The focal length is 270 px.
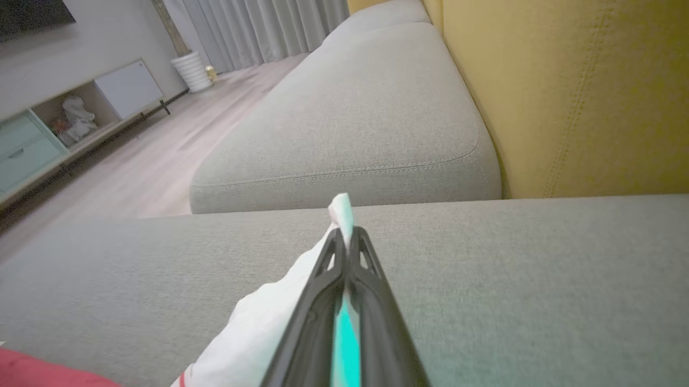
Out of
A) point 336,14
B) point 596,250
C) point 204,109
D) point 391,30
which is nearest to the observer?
point 596,250

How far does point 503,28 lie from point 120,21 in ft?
11.33

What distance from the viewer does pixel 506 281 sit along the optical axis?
0.17 meters

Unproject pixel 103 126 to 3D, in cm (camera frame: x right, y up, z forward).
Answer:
(-196.5, 71.6, 207.6)

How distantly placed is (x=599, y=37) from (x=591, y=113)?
0.228 ft

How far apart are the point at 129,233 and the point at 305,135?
29.8cm

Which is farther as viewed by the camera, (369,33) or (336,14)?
(336,14)

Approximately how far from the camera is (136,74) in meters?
2.14

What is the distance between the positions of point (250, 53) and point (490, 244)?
13.401 feet

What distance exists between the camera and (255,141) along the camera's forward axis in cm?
50.4

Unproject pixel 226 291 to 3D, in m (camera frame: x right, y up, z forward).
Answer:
(-0.097, -0.064, 0.217)

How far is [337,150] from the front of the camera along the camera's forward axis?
0.42 metres

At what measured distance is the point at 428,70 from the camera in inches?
23.39

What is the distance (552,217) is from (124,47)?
354.2 centimetres

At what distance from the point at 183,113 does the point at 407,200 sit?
8.849 feet

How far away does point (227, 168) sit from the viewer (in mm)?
478

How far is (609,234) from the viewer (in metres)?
0.19

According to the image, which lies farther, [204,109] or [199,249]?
[204,109]

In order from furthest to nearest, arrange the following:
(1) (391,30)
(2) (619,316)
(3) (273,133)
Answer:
(1) (391,30), (3) (273,133), (2) (619,316)

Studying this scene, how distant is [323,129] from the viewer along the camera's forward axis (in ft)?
1.52

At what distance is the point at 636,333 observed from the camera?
0.13 metres

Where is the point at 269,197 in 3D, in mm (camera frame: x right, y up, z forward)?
(-126, 29, 442)

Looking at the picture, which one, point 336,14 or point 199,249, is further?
point 336,14
